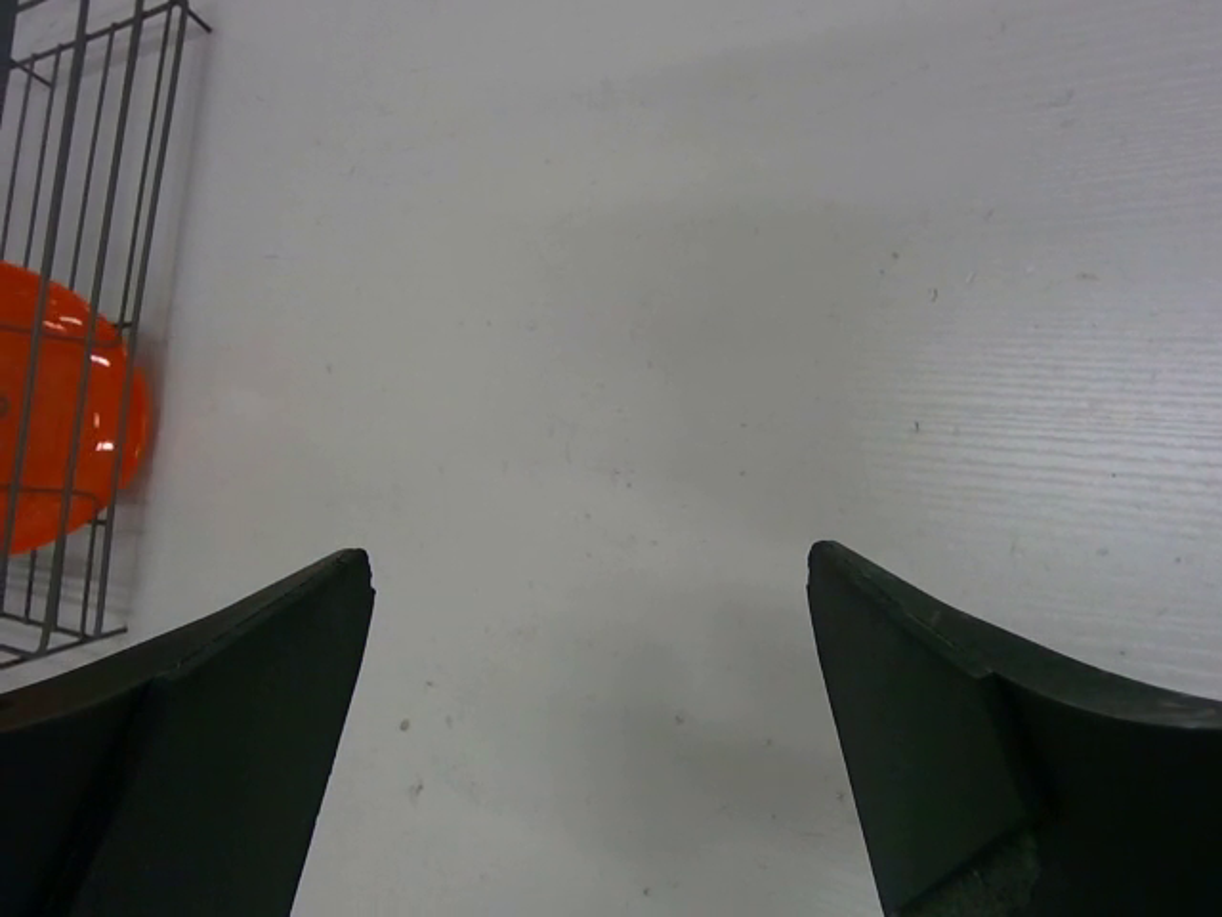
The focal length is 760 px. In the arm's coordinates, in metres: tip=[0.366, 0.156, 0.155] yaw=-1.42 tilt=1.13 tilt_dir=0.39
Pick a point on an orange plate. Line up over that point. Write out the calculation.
Orange plate: pixel (65, 319)
Where the gripper would land: (770, 583)
Gap right in the picture ≈ -0.351 m
Gap up in the picture ≈ 0.143 m
Picture right, in the arm's axes = (cos(yaw), sin(yaw)) = (cos(-1.42), sin(-1.42)) = (0.150, -0.989)
Picture up, in the arm's axes = (-sin(yaw), cos(yaw)) = (0.989, 0.150)
Move = gap right · picture right + gap up · picture up = -0.351 · (0.150, -0.989) + 0.143 · (0.989, 0.150) = (0.089, 0.369) m
New position = tip + move = (0.366, 0.156) + (0.089, 0.369) = (0.455, 0.525) m
Distance to move = √(0.089² + 0.369²) = 0.380 m
Lined up before moving (within 0.02 m)? 0.380 ≥ 0.02, so no
